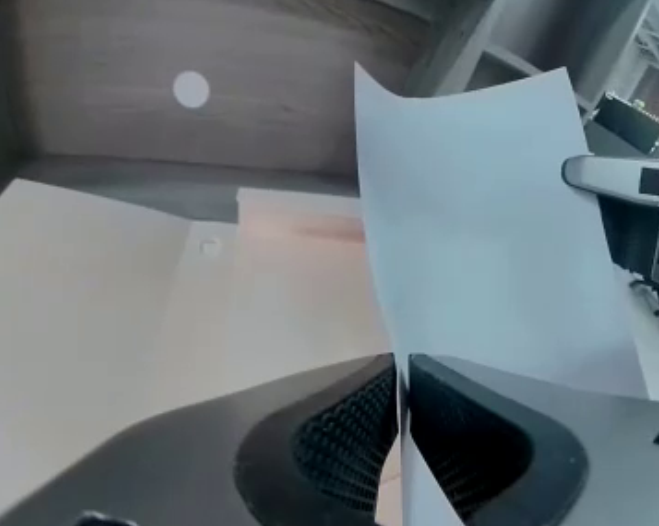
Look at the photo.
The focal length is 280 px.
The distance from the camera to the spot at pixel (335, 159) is 45.3 centimeters.
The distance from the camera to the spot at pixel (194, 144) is 40.2 centimeters.
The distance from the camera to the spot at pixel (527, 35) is 28.2 centimeters.
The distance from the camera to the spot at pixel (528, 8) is 24.6 centimeters.
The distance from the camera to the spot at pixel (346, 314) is 29.5 centimeters.
